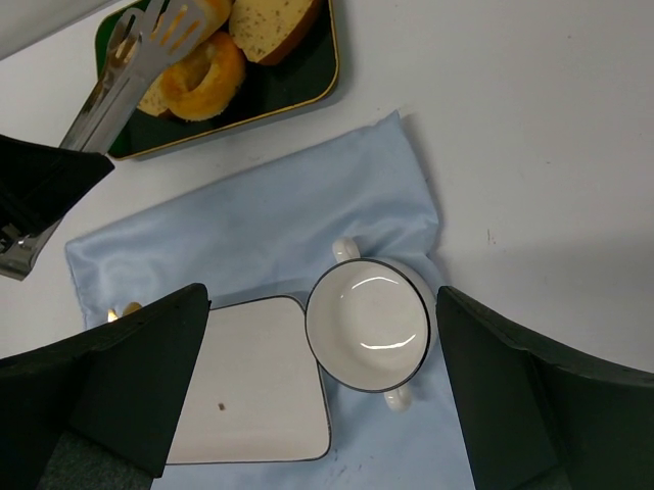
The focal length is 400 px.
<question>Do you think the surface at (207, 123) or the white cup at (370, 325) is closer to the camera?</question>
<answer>The white cup at (370, 325).</answer>
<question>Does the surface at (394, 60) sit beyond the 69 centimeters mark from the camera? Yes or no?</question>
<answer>No.</answer>
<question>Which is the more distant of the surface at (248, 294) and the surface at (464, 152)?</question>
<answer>The surface at (248, 294).</answer>
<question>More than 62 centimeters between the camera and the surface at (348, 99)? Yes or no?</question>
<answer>No.</answer>
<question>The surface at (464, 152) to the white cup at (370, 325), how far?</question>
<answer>17.1 centimeters.</answer>
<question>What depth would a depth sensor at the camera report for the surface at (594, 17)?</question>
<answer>30.6 centimeters.</answer>
